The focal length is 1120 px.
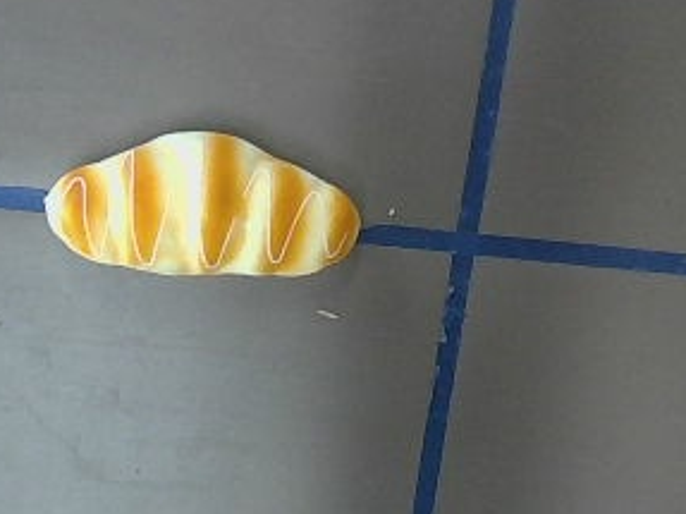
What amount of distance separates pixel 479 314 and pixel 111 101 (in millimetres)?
191

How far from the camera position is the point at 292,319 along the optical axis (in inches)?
20.14

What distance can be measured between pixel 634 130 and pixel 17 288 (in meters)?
0.282

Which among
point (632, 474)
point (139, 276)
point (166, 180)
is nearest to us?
point (166, 180)

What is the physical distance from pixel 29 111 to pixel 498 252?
217mm

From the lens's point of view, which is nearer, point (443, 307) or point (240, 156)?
point (240, 156)

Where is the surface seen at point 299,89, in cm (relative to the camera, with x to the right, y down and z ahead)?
(-1.9, -7.2, 49.7)

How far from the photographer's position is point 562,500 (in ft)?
1.759

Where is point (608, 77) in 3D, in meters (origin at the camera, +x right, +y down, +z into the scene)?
(0.113, -0.076, 0.508)

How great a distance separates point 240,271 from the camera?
1.579 ft

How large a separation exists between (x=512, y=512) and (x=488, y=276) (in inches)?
4.53

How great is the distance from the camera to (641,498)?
1.769ft

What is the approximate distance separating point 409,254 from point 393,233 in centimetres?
1.2

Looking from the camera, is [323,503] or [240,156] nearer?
[240,156]

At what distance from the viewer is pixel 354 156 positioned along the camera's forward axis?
19.80 inches

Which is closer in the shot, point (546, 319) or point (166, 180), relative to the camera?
point (166, 180)

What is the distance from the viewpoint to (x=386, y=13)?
0.495 meters

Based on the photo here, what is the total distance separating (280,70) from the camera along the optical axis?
19.48 inches

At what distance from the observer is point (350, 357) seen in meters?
0.517

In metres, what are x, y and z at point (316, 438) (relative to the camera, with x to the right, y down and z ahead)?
(-0.012, 0.085, 0.521)

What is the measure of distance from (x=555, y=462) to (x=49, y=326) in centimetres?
24.5

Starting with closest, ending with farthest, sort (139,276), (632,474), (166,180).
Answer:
(166,180), (139,276), (632,474)

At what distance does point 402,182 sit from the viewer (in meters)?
0.507
